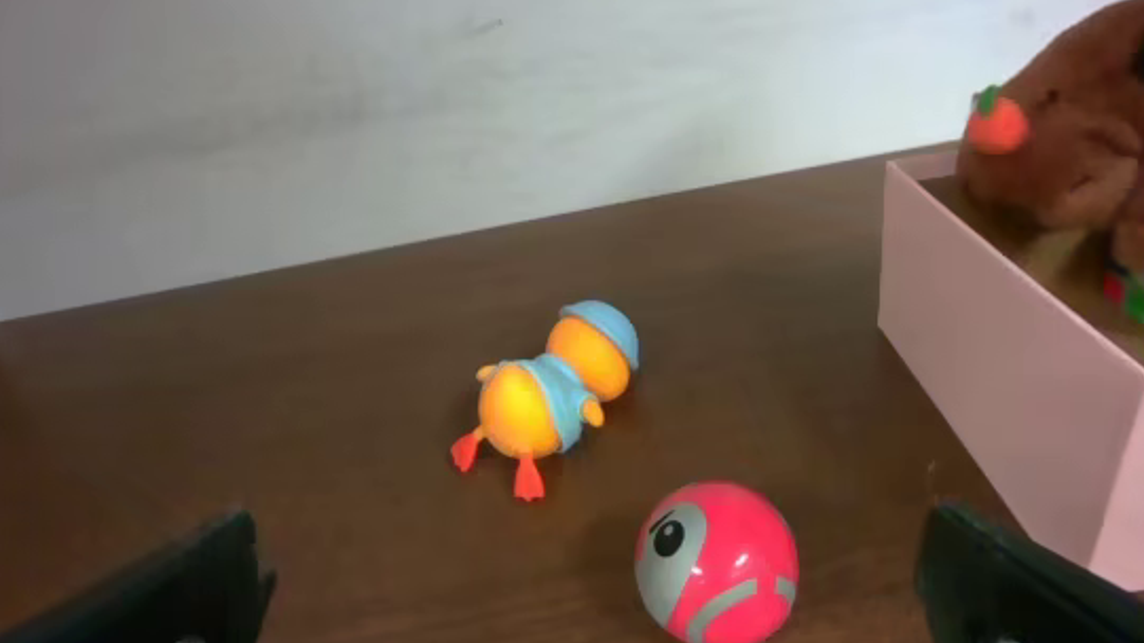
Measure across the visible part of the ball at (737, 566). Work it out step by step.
Real size ≈ 5.6 cm
Edges: (635, 566), (798, 566)
Size in pixels = 798 - 635 = 163 px
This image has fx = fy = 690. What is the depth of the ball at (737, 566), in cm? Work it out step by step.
Depth = focal length × real size / size in pixels = 690 × 5.6 / 163 = 23.7 cm
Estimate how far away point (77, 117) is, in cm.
55.9
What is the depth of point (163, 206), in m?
0.600
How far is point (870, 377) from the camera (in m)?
0.369
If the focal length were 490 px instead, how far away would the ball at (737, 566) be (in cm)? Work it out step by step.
Depth = focal length × real size / size in pixels = 490 × 5.6 / 163 = 16.8 cm
